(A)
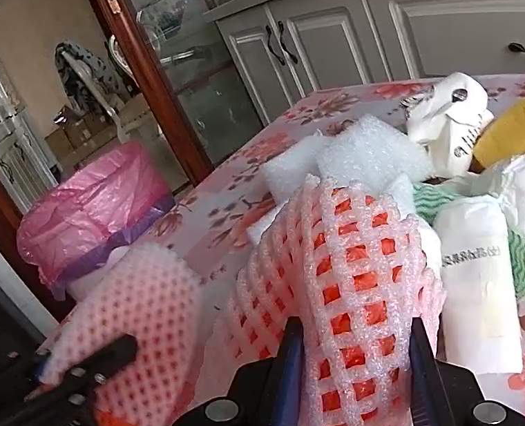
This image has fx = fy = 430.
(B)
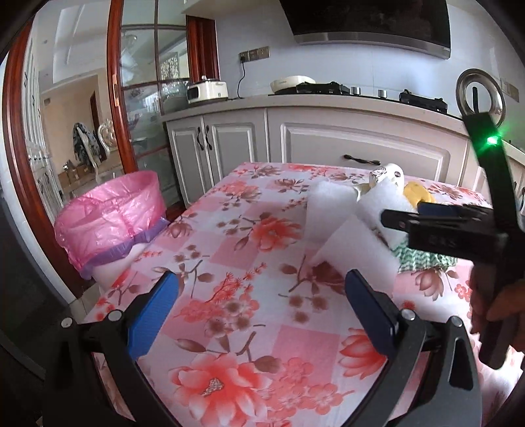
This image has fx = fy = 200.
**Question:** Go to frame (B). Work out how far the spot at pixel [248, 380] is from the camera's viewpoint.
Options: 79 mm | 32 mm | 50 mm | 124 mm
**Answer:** 124 mm

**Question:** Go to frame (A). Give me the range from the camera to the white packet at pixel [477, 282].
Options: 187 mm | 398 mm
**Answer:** 187 mm

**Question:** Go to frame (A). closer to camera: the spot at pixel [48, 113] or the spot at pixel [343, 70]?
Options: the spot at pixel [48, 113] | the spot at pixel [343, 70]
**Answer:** the spot at pixel [343, 70]

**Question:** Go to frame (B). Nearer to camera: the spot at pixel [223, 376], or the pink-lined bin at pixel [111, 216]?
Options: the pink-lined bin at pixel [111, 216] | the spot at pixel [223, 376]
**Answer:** the spot at pixel [223, 376]

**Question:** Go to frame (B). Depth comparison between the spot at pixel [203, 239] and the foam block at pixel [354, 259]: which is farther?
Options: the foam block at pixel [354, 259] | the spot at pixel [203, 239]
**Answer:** the spot at pixel [203, 239]

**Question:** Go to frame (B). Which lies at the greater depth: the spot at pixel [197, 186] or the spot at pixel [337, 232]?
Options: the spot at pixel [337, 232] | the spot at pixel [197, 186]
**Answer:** the spot at pixel [197, 186]

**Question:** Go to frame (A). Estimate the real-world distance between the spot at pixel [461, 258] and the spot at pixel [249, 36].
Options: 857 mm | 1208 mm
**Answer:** 1208 mm

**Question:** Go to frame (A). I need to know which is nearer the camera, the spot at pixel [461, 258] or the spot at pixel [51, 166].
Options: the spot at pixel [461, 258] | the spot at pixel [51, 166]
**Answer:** the spot at pixel [461, 258]

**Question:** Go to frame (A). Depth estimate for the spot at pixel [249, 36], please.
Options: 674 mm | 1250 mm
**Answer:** 1250 mm

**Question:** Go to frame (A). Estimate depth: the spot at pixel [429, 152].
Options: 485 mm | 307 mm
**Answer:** 307 mm

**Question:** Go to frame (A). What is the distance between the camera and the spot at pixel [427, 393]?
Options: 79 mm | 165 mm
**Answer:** 79 mm

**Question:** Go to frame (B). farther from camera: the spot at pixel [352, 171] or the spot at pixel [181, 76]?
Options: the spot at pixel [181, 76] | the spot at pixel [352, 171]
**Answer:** the spot at pixel [181, 76]

